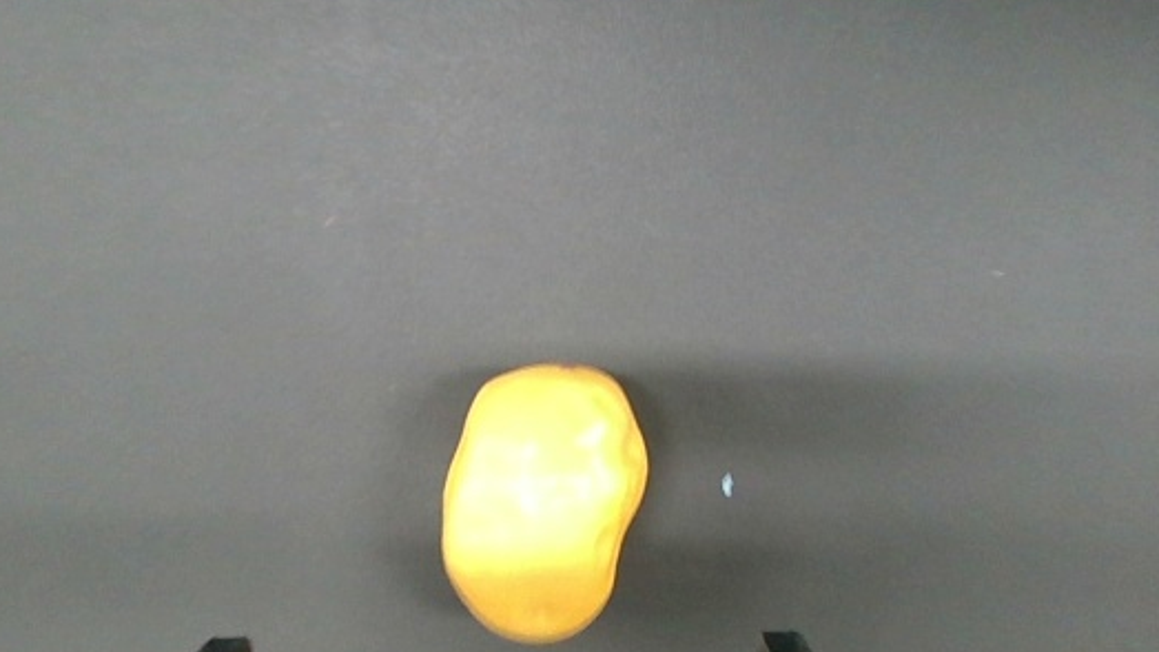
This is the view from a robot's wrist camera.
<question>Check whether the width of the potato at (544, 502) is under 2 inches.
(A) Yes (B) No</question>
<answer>B</answer>
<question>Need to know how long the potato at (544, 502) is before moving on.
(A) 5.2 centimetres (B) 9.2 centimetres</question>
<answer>B</answer>
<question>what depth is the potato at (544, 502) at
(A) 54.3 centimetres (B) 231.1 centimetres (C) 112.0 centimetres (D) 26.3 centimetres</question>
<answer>D</answer>
